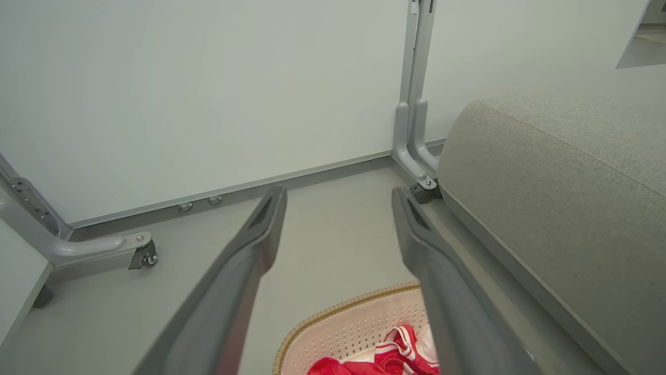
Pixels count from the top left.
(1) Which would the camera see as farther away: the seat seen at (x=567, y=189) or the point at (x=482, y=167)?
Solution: point at (x=482, y=167)
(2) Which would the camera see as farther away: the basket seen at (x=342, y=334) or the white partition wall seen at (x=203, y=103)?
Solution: white partition wall
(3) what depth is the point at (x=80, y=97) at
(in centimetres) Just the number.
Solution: 50.0
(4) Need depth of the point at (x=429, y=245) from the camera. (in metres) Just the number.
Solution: 0.076
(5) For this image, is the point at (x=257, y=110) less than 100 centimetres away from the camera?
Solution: yes
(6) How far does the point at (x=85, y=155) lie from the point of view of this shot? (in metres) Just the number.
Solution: 0.565
